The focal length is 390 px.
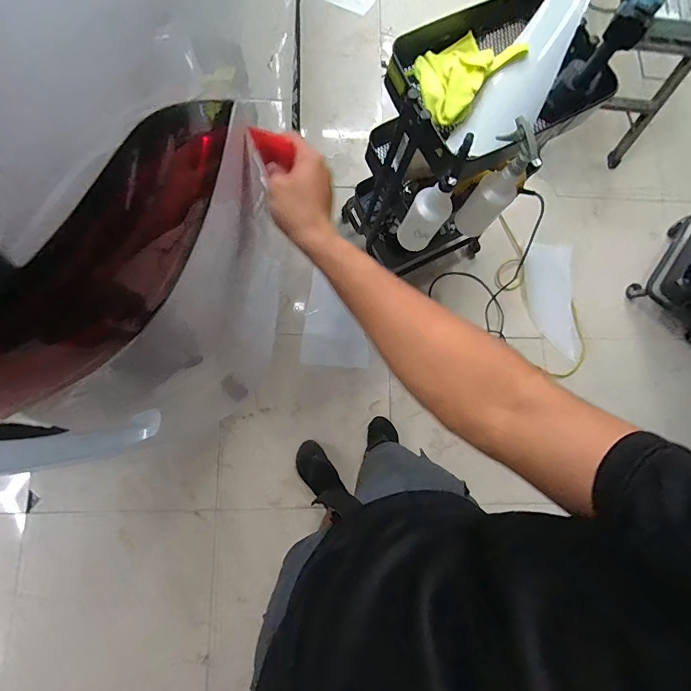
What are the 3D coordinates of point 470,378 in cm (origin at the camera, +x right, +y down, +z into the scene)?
(10.8, 2.8, 34.1)

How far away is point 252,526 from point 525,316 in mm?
1236

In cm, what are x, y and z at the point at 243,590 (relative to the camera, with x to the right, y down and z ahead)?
(-32.2, 76.8, 124.8)

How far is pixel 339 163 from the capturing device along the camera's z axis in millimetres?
1534

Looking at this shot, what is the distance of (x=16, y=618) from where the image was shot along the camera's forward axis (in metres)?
1.197

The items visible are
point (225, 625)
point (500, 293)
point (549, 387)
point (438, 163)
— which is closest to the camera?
point (549, 387)

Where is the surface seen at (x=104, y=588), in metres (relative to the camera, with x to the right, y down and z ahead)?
(-0.782, 0.786, 1.267)

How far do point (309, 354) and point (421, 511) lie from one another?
998 mm

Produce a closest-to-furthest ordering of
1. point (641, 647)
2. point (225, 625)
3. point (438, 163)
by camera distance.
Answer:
point (641, 647)
point (438, 163)
point (225, 625)

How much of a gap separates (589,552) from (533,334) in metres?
1.416

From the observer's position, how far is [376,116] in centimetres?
159.4

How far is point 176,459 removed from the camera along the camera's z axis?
1.294 m

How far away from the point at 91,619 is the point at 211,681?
0.429 metres

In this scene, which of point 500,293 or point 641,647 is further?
point 500,293

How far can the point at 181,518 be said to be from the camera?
1.281 metres

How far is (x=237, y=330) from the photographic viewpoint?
1.331 m

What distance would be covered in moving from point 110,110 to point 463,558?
1.334 feet

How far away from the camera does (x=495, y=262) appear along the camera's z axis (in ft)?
4.982

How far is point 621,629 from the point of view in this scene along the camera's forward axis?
0.195 metres

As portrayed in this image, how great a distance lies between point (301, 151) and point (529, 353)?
1317 mm

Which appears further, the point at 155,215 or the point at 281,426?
the point at 281,426

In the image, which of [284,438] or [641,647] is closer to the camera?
[641,647]

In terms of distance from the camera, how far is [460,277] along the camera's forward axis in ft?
5.000
